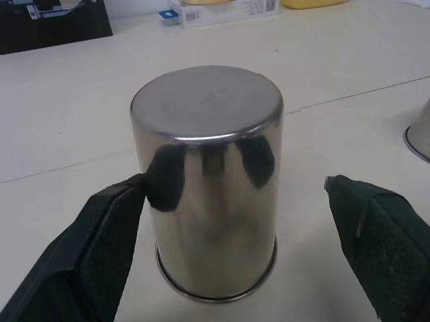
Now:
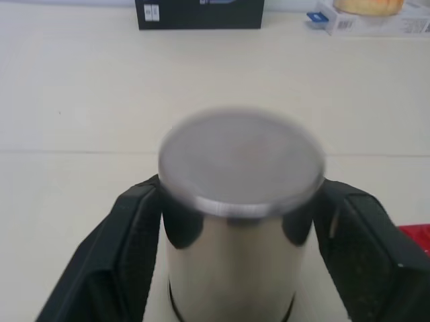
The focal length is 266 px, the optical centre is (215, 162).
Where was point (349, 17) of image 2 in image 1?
[194, 8]
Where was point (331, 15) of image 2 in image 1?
[178, 9]
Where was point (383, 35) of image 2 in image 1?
[232, 20]
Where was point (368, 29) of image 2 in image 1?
[216, 17]
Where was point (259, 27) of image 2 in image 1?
[111, 33]
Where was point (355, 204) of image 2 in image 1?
on the gripper
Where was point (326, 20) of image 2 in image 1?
[176, 15]
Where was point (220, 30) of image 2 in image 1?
[70, 44]
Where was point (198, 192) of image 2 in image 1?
moved
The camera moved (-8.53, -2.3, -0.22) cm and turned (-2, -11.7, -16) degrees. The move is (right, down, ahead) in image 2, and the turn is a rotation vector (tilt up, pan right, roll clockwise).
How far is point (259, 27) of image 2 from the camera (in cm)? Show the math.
Same point in image 1: (111, 33)
Lens distortion: small
Corrected for the turn = (111, 33) rotated by (2, 11.7, 16) degrees = (207, 11)
Shift in x = 207 - 259 = -52 px
Pixels from centre = 207 - 215 = -8 px
Depth = (focal length * move right - pixels from centre * move ahead) / shift = (266 * (-8.53) - (-8) * (-0.22)) / (-52) = (-2268.98 - 1.76) / (-52) = -2270.74 / (-52) = 43.7 cm
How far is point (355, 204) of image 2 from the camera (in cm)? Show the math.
Same point in image 1: it moves with the camera, so can't triangulate
Estimated depth: about 7.0 cm
